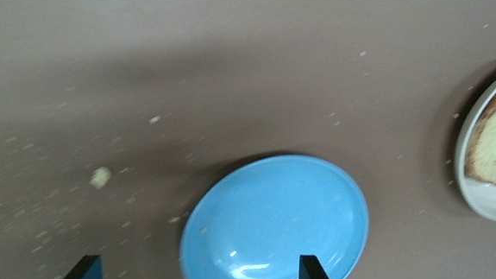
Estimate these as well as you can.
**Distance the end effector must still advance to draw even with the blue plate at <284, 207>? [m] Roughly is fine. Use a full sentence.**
Along where the gripper points, the separation between its tips and the blue plate at <284, 207> is 0.19 meters.

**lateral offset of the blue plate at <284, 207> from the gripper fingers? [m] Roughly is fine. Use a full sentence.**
The left-right offset of the blue plate at <284, 207> with respect to the end effector is 0.08 meters right.

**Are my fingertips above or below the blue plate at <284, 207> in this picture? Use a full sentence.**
The fingertips appear below the blue plate at <284, 207> in the picture.

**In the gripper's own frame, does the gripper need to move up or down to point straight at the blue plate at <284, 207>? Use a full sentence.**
To aim directly at the blue plate at <284, 207>, the end effector must shift, in its own frame, down.

